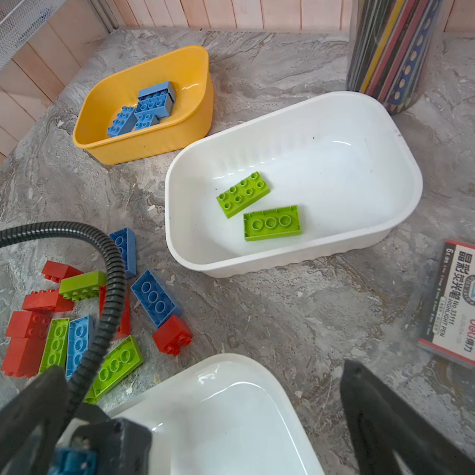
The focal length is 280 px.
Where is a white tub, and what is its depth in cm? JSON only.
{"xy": [328, 150], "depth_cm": 34.7}
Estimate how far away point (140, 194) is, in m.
0.446
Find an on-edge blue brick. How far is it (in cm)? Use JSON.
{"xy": [123, 233], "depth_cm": 39.9}
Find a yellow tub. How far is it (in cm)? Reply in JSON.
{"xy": [181, 67], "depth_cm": 48.8}
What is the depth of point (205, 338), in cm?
31.0
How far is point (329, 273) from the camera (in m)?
0.291
